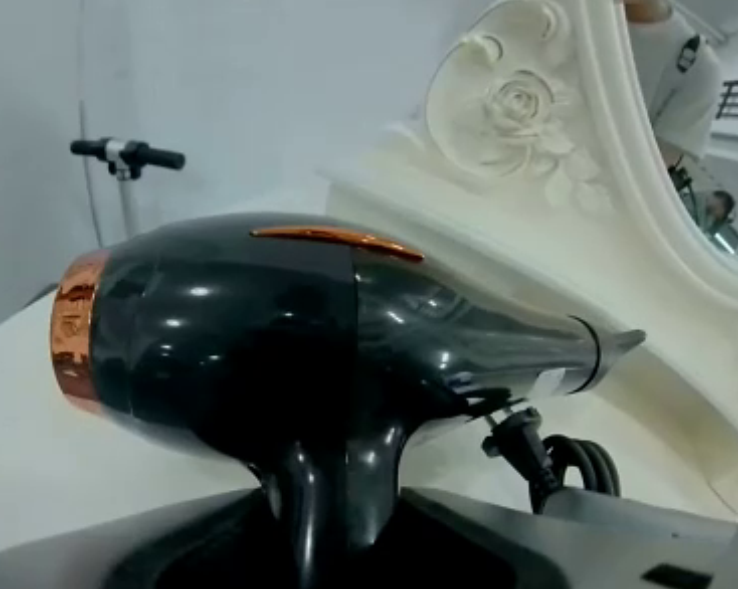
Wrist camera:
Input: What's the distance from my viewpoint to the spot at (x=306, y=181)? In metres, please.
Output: Depth: 0.390 metres.
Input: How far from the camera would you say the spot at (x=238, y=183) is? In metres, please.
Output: Around 0.423 metres.
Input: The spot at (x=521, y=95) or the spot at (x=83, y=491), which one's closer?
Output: Looks like the spot at (x=83, y=491).
